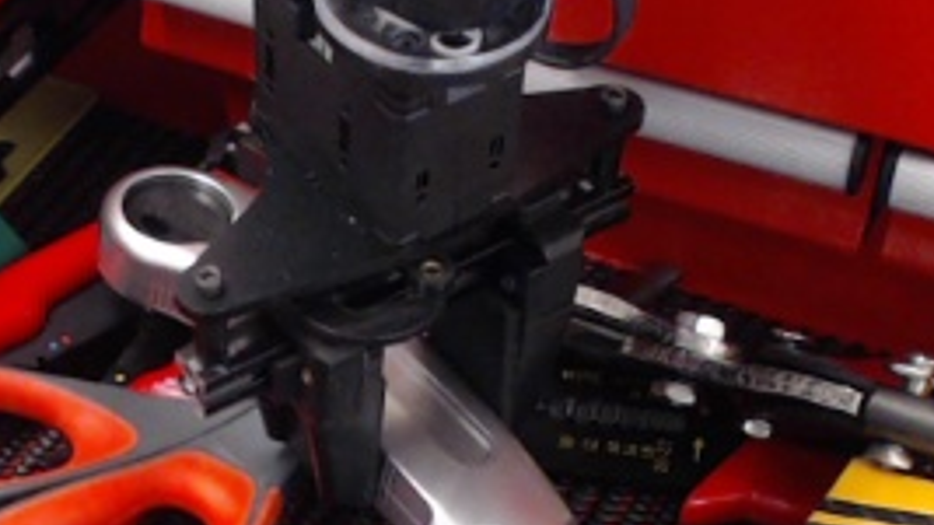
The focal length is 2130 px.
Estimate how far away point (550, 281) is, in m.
0.410
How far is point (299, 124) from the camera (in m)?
0.387
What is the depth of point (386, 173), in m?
0.366
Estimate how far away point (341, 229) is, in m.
0.383
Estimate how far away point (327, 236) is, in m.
0.381
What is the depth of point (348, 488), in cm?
42.3
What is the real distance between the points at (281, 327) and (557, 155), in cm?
6.2
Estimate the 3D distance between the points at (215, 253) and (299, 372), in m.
0.027
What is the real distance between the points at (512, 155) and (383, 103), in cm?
3.3
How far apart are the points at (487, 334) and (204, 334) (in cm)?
7.5
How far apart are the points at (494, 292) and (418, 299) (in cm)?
2.3
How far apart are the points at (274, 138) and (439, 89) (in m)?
0.059
